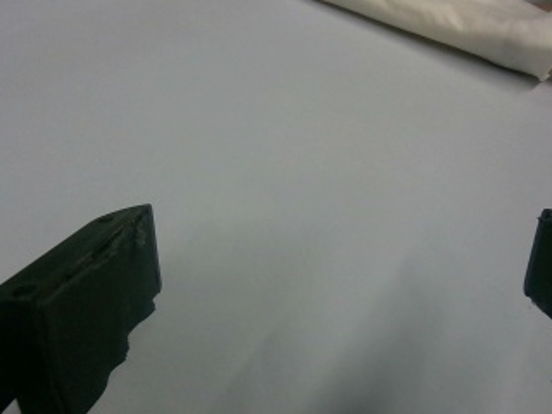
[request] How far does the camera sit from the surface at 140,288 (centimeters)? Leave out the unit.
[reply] 8.0
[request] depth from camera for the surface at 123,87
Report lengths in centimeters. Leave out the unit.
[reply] 22.3
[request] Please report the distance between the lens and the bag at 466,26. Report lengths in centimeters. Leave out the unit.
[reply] 24.6
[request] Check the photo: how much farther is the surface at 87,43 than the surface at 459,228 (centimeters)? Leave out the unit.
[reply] 8.4
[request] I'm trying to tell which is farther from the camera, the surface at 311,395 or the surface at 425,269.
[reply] surface at 425,269
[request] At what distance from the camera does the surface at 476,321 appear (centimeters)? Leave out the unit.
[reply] 14.0
